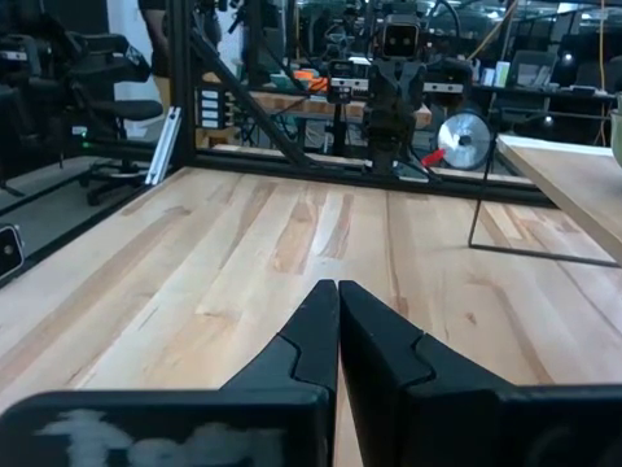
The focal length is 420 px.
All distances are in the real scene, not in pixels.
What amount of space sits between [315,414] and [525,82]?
3.816m

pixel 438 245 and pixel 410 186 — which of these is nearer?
pixel 438 245

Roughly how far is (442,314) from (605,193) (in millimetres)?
174

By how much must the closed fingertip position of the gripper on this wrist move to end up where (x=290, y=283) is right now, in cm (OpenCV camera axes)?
(-3.1, 3.4, 33.6)

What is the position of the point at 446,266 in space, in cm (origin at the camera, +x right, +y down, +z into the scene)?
(16.3, 4.0, 50.8)

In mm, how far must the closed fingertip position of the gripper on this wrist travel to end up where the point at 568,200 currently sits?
268

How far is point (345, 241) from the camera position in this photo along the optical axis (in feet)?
1.786

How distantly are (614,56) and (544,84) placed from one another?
1.579 ft

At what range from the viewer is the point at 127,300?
1.287 feet

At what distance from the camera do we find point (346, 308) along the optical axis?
8.9 cm

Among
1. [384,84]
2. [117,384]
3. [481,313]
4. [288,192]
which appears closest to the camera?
[117,384]

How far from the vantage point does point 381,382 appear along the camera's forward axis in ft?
0.227

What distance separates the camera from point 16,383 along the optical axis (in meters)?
0.293

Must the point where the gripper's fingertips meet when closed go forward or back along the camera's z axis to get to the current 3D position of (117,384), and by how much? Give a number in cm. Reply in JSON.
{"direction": "forward", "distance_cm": 19.2}

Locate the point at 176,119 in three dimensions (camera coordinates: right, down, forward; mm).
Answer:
(-237, -200, 739)

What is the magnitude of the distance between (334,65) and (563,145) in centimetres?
30.0

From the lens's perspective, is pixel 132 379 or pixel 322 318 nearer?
pixel 322 318

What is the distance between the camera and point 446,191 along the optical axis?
74.8cm

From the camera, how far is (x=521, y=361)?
1.182 ft

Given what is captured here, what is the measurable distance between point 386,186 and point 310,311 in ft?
2.259

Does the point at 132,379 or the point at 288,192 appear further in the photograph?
the point at 288,192

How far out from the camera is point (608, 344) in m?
0.390

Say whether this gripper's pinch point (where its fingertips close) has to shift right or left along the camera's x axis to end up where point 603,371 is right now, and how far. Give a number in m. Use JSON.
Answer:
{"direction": "right", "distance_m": 0.239}

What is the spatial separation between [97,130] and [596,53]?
361.6cm

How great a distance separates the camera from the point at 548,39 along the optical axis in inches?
123.64

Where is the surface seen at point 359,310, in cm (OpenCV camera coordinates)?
(1.0, 1.6, 8.7)

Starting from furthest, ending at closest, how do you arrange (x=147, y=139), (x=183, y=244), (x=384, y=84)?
(x=147, y=139)
(x=384, y=84)
(x=183, y=244)
